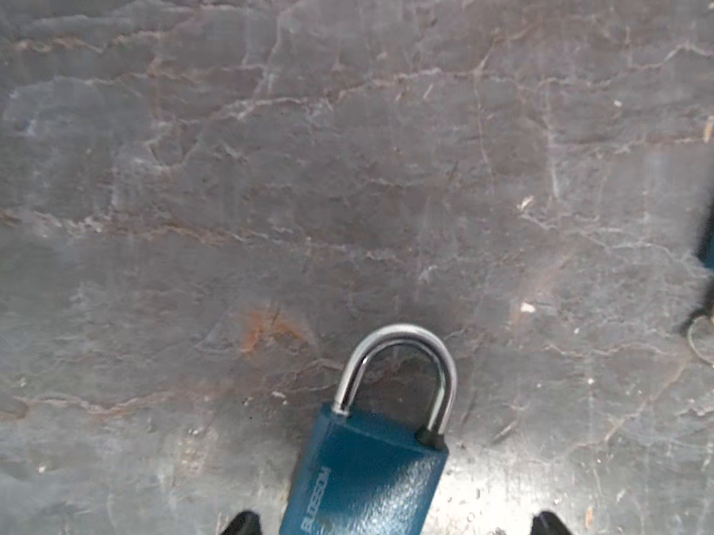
the counter at 495,488 z-depth: 12.6 cm
the surface at 22,267 depth value: 12.2 cm
sensor-to-surface at 51,162 distance: 12.0 cm
depth reading for the closed blue padlock at 362,495: 11.2 cm
the surface at 149,429 distance from lens: 12.5 cm
